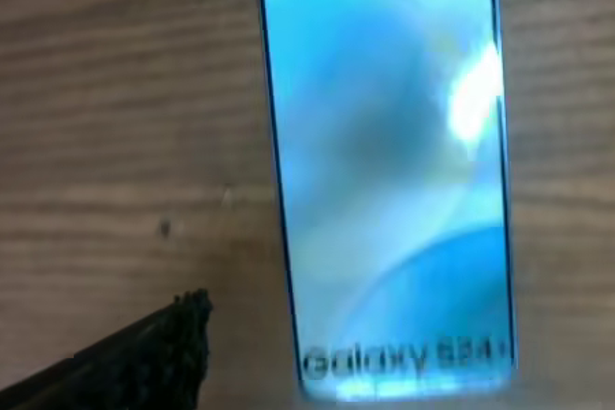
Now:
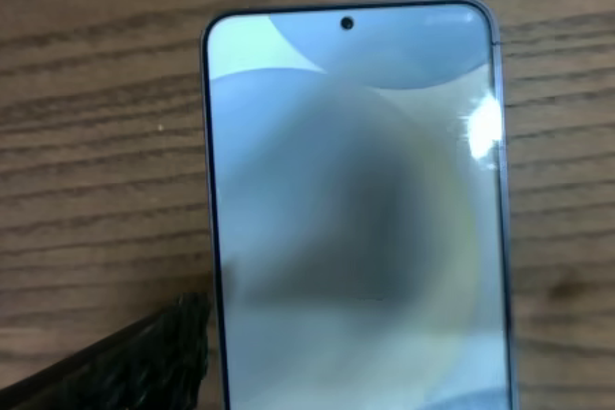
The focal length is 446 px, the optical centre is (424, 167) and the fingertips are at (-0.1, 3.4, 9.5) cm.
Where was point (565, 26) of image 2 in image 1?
out of view
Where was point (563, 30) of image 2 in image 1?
out of view
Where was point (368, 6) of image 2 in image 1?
out of view
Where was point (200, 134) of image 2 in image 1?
[254, 28]
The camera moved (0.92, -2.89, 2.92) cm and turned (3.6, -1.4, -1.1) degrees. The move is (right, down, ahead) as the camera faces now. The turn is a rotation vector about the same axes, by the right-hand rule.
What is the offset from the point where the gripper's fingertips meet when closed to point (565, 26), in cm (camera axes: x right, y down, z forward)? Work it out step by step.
Same point in image 1: out of view, so can't triangulate
Estimated depth: about 12.3 cm
Right of the camera = (x - centre x) * depth / focal length = (565 - 424) * 12.3 / 446 = 3.9 cm
Down from the camera = (y - centre y) * depth / focal length = (26 - 167) * 12.3 / 446 = -3.9 cm
Offset = (right, down, depth) - fingertips = (3.9, -3.9, 12.3) - (-0.1, 3.4, 9.5) = (4.0, -7.3, 2.8) cm
If I closed now, would that point be between the fingertips? no
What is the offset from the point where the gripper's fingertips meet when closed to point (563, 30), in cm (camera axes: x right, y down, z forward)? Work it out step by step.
Same point in image 1: out of view, so can't triangulate
Estimated depth: about 12.3 cm
Right of the camera = (x - centre x) * depth / focal length = (563 - 424) * 12.3 / 446 = 3.8 cm
Down from the camera = (y - centre y) * depth / focal length = (30 - 167) * 12.3 / 446 = -3.8 cm
Offset = (right, down, depth) - fingertips = (3.8, -3.8, 12.3) - (-0.1, 3.4, 9.5) = (3.9, -7.2, 2.8) cm
If I closed now, would that point be between the fingertips? no
